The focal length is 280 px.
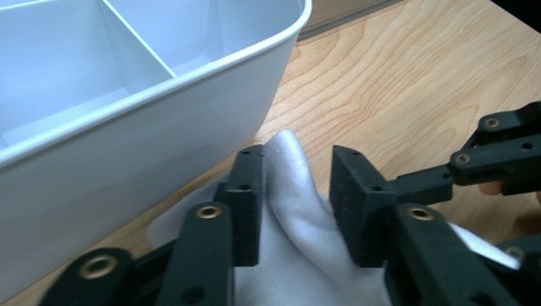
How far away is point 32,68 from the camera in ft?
0.66

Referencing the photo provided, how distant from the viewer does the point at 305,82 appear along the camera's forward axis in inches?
12.48

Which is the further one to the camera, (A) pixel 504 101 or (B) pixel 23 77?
(A) pixel 504 101

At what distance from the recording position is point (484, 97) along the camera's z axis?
351mm

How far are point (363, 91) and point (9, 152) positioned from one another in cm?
31.3

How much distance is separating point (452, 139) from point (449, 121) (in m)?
0.03

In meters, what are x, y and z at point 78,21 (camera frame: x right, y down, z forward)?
(-0.142, -0.097, 0.202)

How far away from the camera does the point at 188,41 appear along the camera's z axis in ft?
0.90

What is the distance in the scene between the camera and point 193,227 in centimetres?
6.9

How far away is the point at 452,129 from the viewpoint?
1.037ft

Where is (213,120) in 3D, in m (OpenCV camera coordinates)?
(-0.035, -0.020, 0.170)

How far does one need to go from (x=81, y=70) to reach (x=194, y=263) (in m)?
0.23

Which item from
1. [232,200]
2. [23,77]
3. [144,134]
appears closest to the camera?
[232,200]

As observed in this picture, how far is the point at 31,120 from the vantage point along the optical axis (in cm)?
22.5

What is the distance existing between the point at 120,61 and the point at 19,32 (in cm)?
6.2

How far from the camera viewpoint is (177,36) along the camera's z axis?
0.862ft
